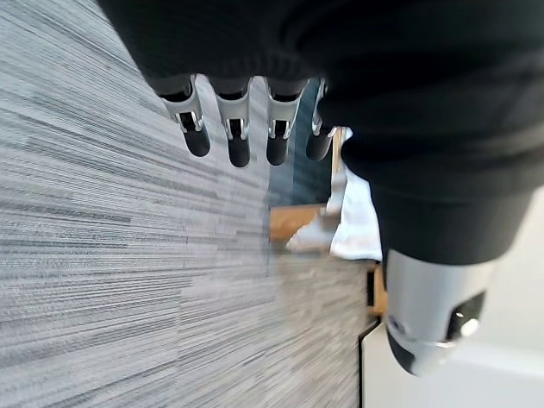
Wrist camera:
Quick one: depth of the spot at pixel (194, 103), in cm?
13.1 cm
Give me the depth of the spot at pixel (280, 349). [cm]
97.4 cm
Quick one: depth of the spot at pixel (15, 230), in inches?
16.6 in
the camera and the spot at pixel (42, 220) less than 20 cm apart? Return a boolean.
False
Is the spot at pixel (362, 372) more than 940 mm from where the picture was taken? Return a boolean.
True
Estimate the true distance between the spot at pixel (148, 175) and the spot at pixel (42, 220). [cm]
20.4 cm
